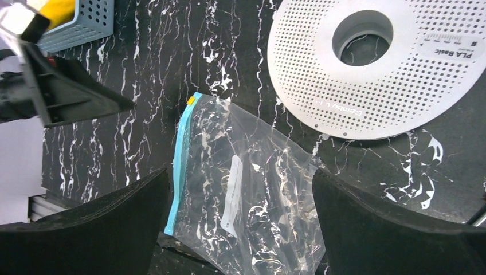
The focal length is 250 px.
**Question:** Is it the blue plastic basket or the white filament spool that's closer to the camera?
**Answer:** the white filament spool

